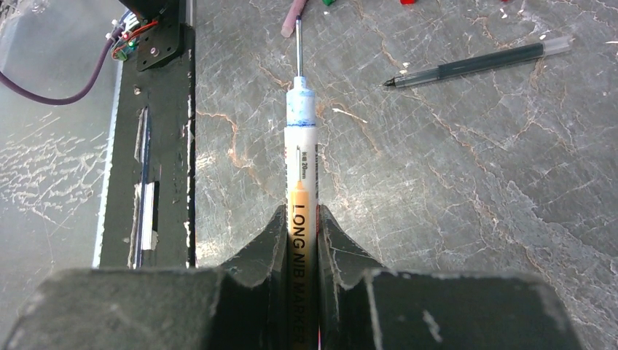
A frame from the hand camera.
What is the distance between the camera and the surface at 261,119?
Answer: 29 cm
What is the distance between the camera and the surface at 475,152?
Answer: 21 cm
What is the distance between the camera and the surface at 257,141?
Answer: 29 cm
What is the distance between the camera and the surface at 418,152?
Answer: 22 cm
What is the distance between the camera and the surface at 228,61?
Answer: 34 cm
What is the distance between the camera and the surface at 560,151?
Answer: 19 cm
